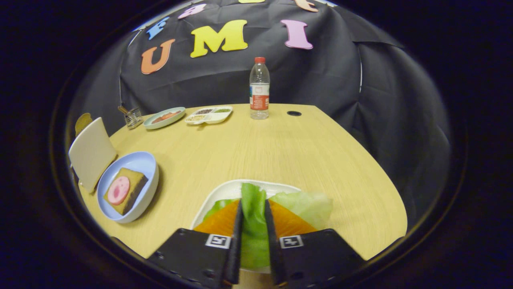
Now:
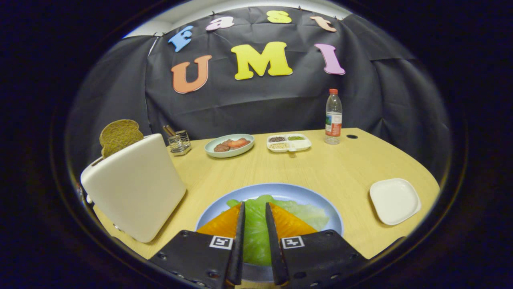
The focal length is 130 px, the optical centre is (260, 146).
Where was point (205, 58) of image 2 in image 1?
[169, 42]
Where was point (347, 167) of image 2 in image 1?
[236, 146]
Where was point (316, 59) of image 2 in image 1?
[279, 34]
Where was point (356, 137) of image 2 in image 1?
[300, 114]
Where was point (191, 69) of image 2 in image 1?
[157, 53]
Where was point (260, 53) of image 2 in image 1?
[217, 31]
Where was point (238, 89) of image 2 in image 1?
[192, 66]
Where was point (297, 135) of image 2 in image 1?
[227, 108]
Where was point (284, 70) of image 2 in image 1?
[239, 45]
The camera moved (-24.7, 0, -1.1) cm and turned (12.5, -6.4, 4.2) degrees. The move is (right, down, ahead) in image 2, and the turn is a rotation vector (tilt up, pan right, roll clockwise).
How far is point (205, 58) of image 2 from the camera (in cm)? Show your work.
Same point in image 1: (169, 42)
Lens distortion: too large to triangulate
Depth by eye ≈ 60.2 cm
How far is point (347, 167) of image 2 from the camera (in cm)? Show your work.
Same point in image 1: (236, 146)
Lens distortion: too large to triangulate
Depth by eye ≈ 27.9 cm
